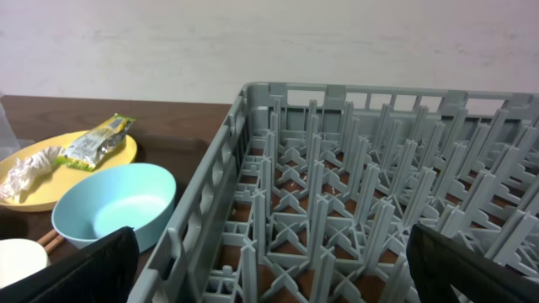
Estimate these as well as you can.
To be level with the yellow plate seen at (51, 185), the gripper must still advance 10 inches.
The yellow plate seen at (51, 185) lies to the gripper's left.
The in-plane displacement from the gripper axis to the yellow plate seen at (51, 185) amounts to 12 inches left and 5 inches down.
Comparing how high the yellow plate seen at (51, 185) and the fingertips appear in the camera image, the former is higher.
